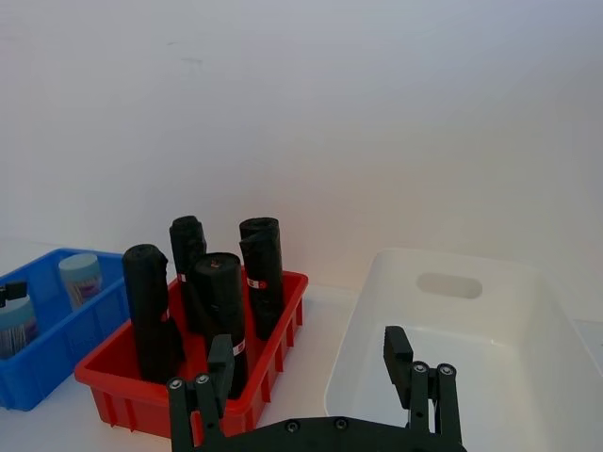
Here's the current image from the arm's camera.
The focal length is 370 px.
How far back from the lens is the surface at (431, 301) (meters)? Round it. 0.48
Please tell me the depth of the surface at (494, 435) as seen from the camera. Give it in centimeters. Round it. 35
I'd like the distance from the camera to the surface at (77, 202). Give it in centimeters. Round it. 72
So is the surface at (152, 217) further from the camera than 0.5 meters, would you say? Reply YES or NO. YES
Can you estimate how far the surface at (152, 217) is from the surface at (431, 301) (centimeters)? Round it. 50
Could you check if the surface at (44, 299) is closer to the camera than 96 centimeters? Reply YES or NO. YES
